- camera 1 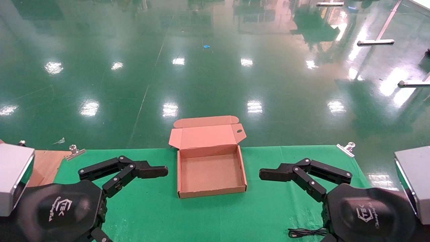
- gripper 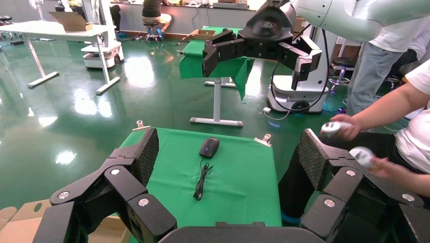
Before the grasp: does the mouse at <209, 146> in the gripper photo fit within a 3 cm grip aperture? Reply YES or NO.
NO
